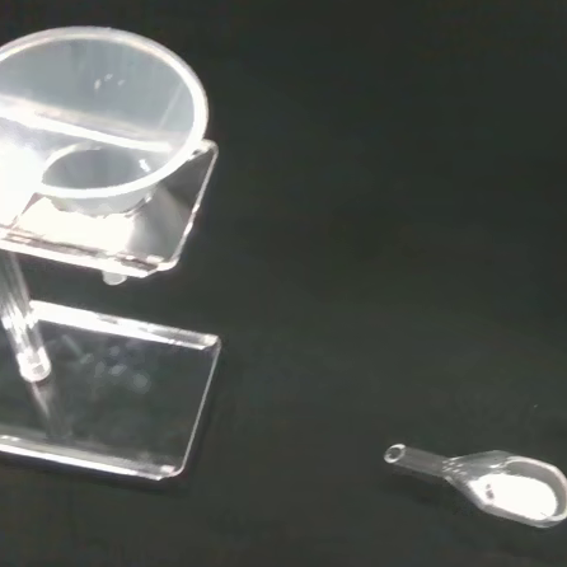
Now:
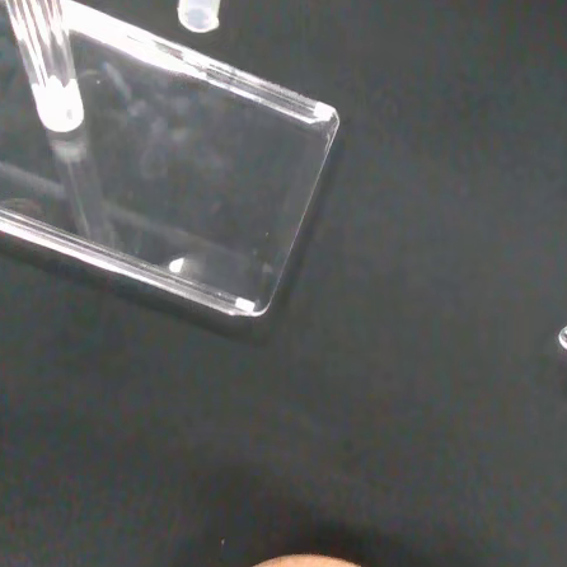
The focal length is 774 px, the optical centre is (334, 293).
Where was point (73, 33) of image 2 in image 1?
[40, 321]
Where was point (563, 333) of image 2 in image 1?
[387, 452]
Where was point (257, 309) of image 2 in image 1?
[175, 470]
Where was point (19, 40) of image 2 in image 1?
[6, 329]
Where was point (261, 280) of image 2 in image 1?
[176, 452]
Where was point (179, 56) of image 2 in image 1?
[111, 322]
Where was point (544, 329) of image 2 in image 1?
[377, 454]
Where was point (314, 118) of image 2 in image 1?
[204, 345]
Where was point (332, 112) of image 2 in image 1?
[216, 338]
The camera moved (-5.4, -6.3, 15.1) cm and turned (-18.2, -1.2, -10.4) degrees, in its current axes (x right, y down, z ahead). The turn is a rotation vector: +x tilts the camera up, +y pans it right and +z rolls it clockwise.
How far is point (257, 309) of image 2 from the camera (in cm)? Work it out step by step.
In image 1: (175, 470)
Lens distortion: small
With the camera's turn undone = (175, 470) rotated by (18.2, 1.2, 10.4) degrees = (188, 193)
Disparity in y = 193 − 309 = -116 px
Pixels from centre = 193 − 293 = -100 px
Depth = (focal length × move down − pixels from centre × move ahead) / disparity = (774 × (-6.3) − (-100) × 15.1) / (-116) = (-4876.2 − (-1510)) / (-116) = -3366.2 / (-116) = 29.0 cm
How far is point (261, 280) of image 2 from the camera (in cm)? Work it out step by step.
In image 1: (176, 452)
Lens distortion: small
With the camera's turn undone = (176, 452) rotated by (18.2, 1.2, 10.4) degrees = (191, 175)
Disparity in y = 175 − 280 = -105 px
Pixels from centre = 175 − 293 = -118 px
Depth = (focal length × move down − pixels from centre × move ahead) / disparity = (774 × (-6.3) − (-118) × 15.1) / (-105) = (-4876.2 − (-1781.8)) / (-105) = -3094.4 / (-105) = 29.5 cm
